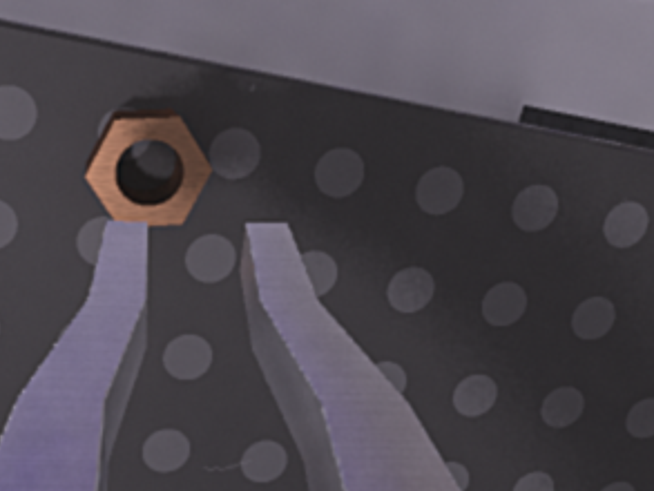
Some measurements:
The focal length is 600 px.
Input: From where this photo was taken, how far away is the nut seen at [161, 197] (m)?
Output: The nut seen at [161, 197] sits about 0.211 m away.
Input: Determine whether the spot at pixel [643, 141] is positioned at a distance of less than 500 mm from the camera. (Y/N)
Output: N
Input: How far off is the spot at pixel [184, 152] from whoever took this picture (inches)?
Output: Close to 7.9 in.
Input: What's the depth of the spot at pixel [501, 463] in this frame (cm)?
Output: Roughly 32.9 cm from the viewpoint.
